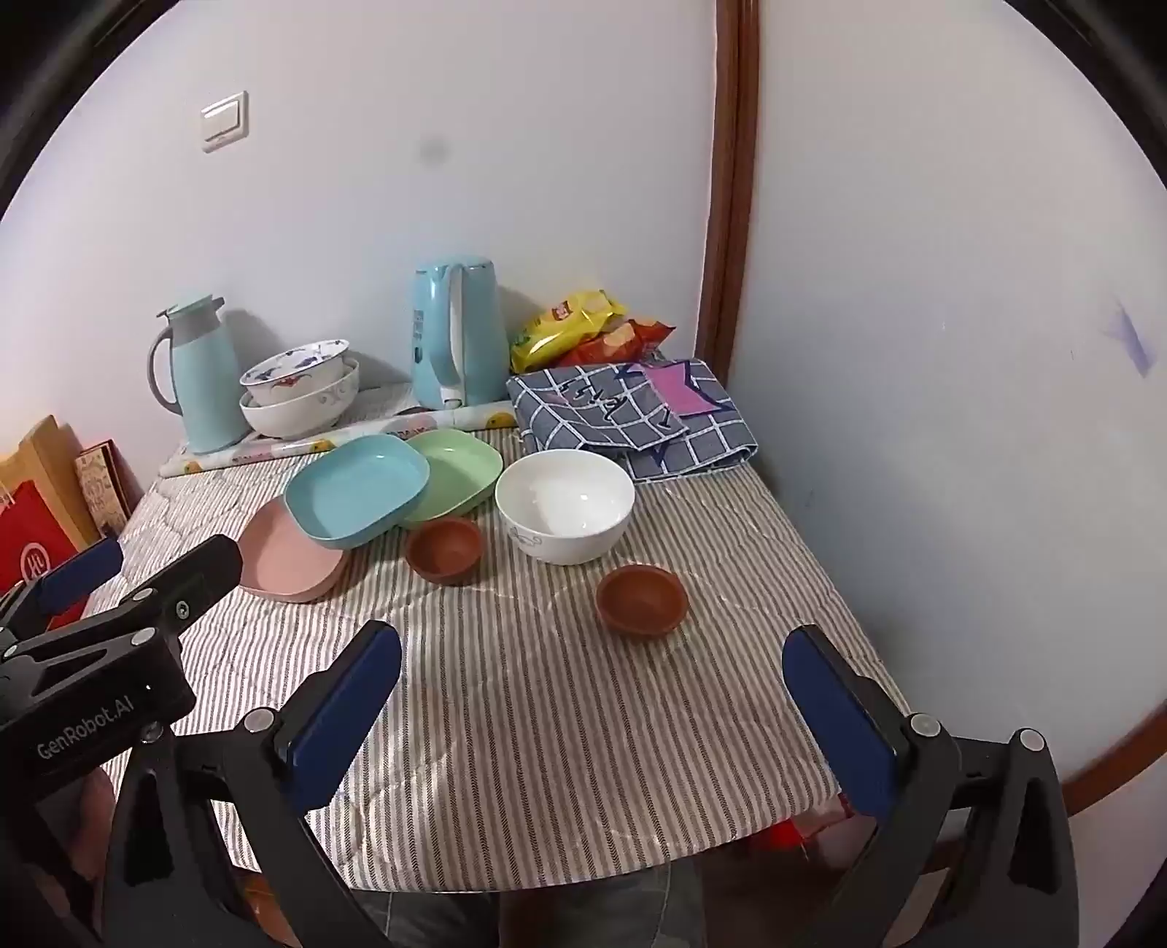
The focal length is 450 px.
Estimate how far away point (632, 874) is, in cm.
21.2
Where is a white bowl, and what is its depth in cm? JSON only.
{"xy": [565, 504], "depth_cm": 43.3}
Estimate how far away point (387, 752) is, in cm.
25.5
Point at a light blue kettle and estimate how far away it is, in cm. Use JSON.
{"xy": [459, 337], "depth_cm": 52.4}
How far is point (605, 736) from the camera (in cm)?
28.1
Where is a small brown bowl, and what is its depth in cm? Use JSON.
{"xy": [642, 600], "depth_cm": 36.4}
